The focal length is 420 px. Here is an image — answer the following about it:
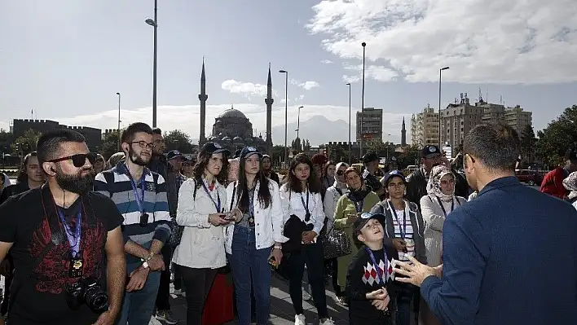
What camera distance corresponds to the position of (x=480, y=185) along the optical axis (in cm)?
218

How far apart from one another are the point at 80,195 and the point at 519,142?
2.51 metres

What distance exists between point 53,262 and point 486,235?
230cm

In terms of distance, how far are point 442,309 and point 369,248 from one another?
193 centimetres

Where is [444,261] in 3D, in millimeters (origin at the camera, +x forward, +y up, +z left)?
(1992, -467, -733)

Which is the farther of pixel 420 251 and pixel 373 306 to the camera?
pixel 420 251

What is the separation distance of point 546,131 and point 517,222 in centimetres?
5863

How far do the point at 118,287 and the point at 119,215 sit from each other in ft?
1.55

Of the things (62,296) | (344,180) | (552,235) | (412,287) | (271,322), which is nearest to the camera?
(552,235)

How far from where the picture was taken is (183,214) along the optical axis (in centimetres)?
438

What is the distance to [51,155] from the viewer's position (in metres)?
2.54

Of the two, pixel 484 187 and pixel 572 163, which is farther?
pixel 572 163

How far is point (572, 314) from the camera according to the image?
194cm

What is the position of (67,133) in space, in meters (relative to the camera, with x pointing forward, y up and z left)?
(2.66, 0.18, 1.39)

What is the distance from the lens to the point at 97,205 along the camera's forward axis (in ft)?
8.75

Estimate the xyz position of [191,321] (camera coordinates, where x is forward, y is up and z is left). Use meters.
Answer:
(4.29, -1.60, 0.98)

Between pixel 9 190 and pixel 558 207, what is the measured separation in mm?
6368

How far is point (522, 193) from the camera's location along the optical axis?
1979 mm

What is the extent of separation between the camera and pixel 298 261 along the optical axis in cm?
527

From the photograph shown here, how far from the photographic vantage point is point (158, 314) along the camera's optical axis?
5656 millimetres

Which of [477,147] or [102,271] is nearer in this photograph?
[477,147]

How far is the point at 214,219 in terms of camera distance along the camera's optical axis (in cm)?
426

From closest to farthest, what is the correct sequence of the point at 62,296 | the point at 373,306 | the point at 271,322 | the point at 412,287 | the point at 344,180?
1. the point at 62,296
2. the point at 373,306
3. the point at 412,287
4. the point at 271,322
5. the point at 344,180
